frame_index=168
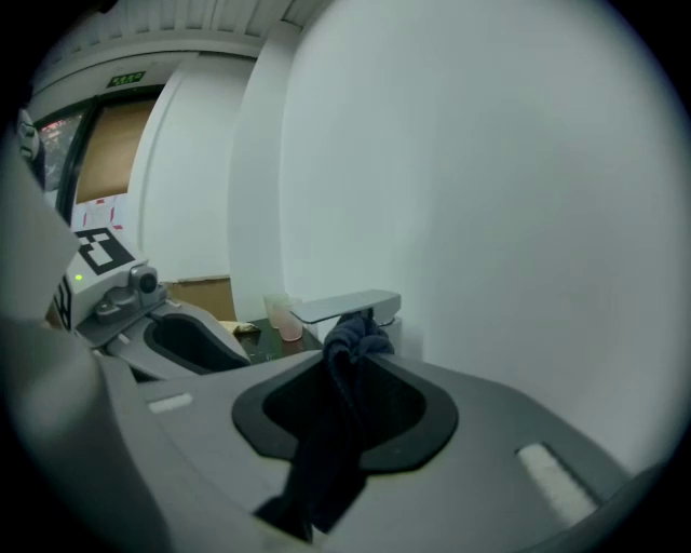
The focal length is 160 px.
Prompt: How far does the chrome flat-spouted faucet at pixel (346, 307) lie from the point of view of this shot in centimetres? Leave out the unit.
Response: 13.1

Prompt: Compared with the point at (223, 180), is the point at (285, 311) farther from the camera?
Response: No

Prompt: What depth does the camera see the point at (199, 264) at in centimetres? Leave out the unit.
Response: 65.3

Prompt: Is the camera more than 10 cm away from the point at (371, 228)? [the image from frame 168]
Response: Yes

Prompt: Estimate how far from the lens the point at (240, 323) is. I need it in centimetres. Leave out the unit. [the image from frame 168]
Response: 41.8

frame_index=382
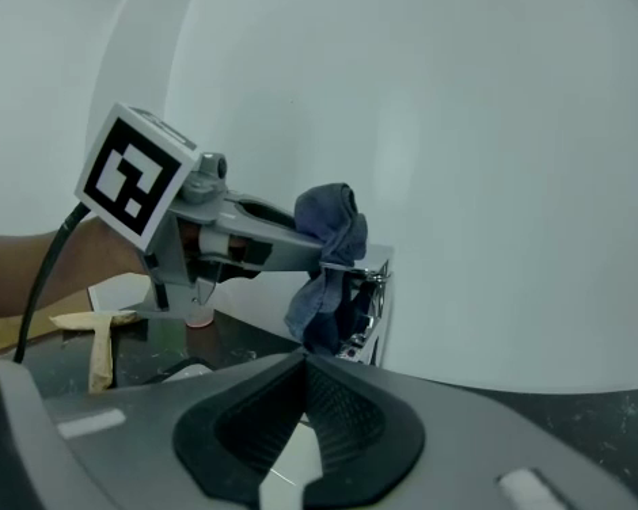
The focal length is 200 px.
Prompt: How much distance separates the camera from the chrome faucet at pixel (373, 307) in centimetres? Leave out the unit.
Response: 18.2

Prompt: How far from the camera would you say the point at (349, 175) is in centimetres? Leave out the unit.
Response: 25.1

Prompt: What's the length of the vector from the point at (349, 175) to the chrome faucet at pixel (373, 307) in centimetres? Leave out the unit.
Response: 16.4

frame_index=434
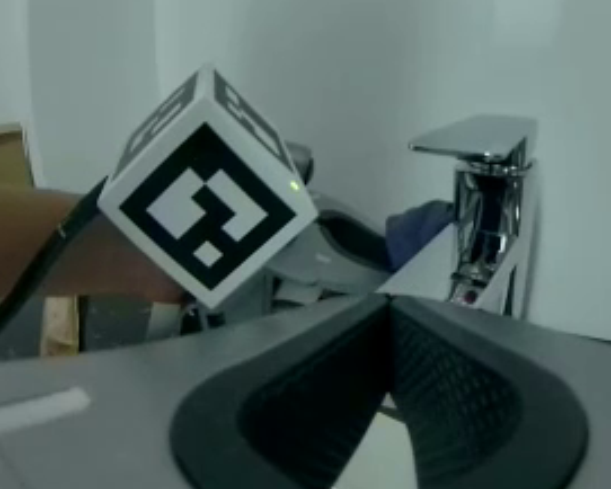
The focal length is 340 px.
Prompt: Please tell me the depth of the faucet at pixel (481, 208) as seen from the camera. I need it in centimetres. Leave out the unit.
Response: 17.0

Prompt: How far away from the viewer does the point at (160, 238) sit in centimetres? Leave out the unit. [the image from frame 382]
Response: 10.5

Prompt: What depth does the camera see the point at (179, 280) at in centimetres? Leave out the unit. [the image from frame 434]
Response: 14.4

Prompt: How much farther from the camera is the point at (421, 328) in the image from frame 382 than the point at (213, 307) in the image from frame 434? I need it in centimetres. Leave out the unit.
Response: 8.4

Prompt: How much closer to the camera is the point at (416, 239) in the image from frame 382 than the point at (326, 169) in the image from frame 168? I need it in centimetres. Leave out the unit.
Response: 7.7

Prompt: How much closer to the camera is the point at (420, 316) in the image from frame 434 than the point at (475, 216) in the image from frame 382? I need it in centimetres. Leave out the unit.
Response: 9.8

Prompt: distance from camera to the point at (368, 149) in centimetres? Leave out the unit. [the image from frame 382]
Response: 23.6

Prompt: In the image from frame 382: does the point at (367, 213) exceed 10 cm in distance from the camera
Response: Yes

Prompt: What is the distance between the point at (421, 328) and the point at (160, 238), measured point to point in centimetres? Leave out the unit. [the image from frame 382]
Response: 28.0

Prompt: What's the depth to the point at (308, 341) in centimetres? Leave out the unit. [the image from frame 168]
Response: 38.2

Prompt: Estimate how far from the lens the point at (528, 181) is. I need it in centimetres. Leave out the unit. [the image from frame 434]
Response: 16.1

